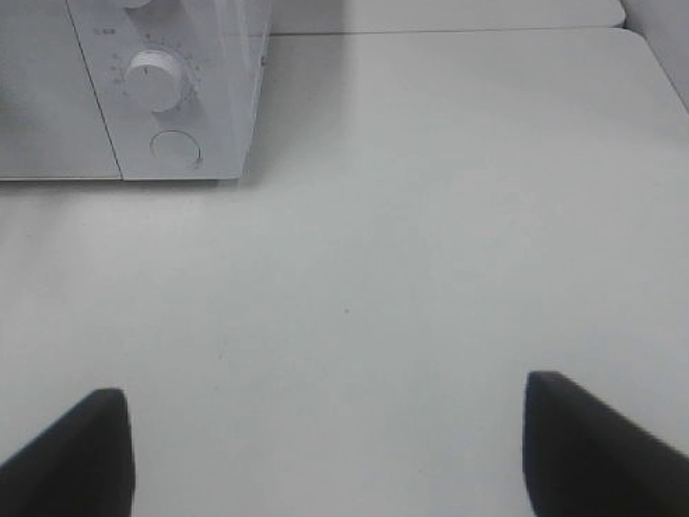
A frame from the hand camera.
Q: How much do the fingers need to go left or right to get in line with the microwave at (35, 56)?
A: Estimate: 174 millimeters to the left.
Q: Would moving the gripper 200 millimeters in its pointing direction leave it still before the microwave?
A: Yes.
